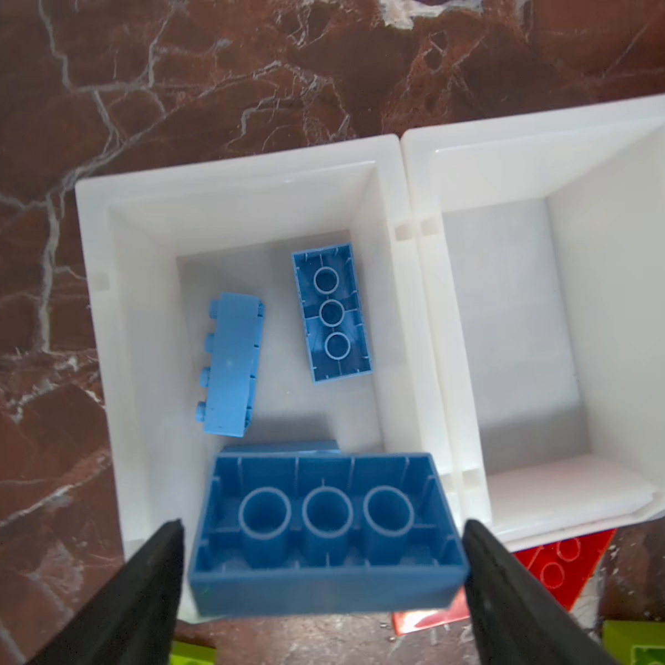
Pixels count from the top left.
Input: To grab the lime green studded plastic brick at [643, 643], do I steer left or right?
Output: right
Input: Could you work out how far sideways the hand has to go to line up with the blue lego at [325, 273] in mm? No need to be exact.
Output: right: 4 mm
Input: In the gripper frame, how far must I translate up or down so I'm aligned with the blue lego at [325, 273] in mm? No need to be exact.
Output: up: 26 mm
Input: How far ahead of your fingertips is the blue lego at [325, 273], counting only the way the gripper faces in mm? No need to be exact.
Output: 122 mm
